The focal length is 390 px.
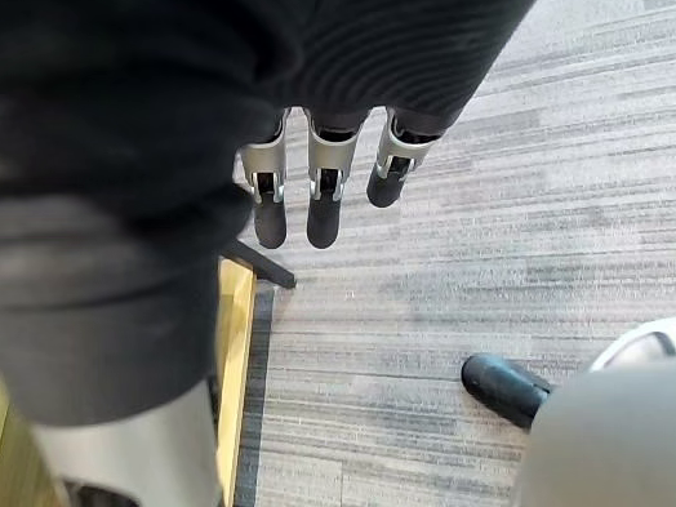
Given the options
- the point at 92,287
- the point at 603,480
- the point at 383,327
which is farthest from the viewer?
the point at 383,327

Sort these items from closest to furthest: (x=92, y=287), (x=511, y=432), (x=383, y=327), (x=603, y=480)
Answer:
(x=92, y=287)
(x=603, y=480)
(x=511, y=432)
(x=383, y=327)

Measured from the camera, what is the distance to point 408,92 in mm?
84

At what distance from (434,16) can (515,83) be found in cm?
67.6

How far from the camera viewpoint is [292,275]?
668mm

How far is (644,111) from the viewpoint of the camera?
1.853 ft

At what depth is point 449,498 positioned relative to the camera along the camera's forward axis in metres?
0.516

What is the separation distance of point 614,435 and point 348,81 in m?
0.143

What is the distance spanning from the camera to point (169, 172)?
4.8 centimetres

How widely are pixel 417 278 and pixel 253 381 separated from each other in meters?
0.324

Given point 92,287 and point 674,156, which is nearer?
point 92,287

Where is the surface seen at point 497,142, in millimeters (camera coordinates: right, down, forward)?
(244, -171, 624)

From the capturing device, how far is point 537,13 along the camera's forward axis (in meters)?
0.663

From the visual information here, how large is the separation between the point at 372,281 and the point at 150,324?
1.916 feet

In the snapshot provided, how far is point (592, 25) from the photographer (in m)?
0.626

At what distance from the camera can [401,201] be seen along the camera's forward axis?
25.61 inches

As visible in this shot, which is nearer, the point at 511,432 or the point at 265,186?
the point at 265,186

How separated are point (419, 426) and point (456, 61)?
556mm

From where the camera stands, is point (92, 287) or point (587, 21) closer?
point (92, 287)

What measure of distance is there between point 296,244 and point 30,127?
26.12 inches

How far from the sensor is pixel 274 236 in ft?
0.564

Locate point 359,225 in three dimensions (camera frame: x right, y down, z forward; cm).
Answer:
(3.5, -4.8, 66.7)

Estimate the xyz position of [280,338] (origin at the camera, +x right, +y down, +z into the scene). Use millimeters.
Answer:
(-99, 146, 659)
